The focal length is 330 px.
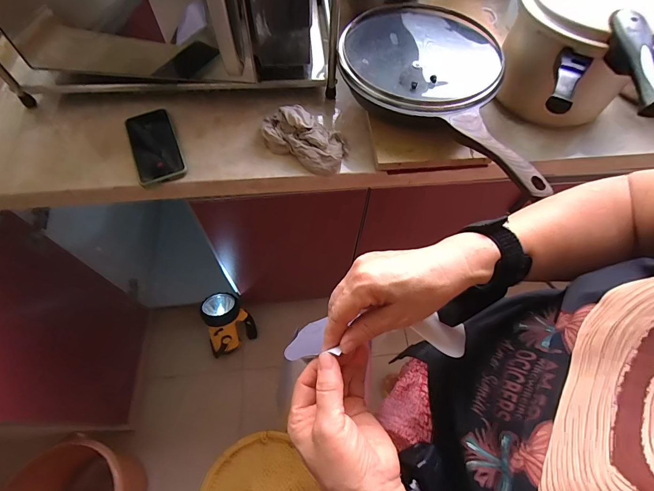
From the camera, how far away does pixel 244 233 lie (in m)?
1.011

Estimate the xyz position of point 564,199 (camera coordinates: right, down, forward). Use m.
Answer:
(0.208, -0.041, 0.294)

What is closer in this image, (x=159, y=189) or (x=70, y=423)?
(x=159, y=189)

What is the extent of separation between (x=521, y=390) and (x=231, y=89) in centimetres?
63.4

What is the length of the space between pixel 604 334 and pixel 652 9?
70.6 cm

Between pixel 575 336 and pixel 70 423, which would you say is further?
pixel 70 423

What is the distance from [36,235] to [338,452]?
763 millimetres

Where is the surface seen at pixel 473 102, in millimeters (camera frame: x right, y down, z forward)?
(231, -225, 527)

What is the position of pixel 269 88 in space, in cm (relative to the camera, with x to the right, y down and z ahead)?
(-10.7, -29.2, 62.6)

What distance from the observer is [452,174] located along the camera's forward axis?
0.587 metres

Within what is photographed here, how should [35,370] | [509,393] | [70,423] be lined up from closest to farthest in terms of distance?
[509,393], [35,370], [70,423]

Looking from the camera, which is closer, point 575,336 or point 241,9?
point 575,336

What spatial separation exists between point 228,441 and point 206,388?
0.600 feet

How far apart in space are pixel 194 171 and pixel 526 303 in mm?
508

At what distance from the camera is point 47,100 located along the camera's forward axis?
2.041 feet

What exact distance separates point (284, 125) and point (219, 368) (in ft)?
2.923

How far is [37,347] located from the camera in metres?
0.691

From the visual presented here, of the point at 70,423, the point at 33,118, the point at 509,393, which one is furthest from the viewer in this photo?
the point at 70,423

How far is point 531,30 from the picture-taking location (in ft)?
1.734

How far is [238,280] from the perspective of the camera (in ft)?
3.433

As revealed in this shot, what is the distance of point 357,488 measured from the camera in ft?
0.746

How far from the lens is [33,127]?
599mm

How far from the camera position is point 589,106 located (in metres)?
0.566
